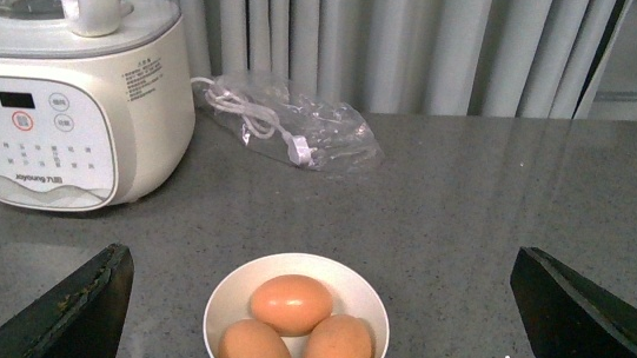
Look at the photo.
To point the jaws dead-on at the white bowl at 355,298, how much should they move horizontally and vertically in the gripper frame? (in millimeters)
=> Go 47 mm right and 182 mm down.
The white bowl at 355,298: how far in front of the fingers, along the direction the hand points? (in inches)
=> 6.2 in or so.
